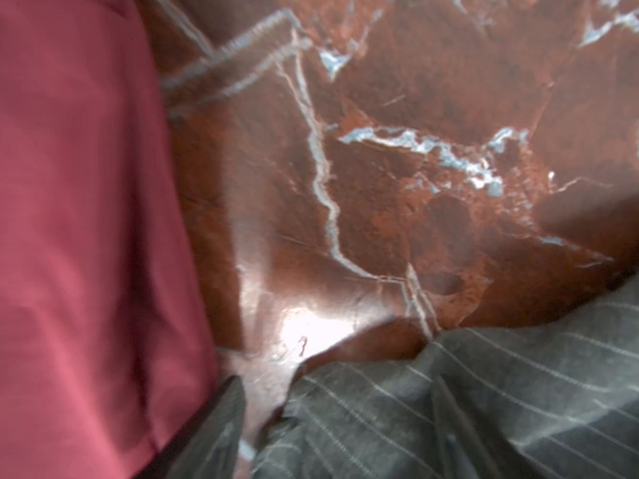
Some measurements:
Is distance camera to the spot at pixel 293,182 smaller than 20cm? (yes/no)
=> Yes.
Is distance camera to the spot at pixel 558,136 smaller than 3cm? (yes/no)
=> No.
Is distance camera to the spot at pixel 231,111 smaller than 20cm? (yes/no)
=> Yes.
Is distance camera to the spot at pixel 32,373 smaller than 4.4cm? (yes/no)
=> No.
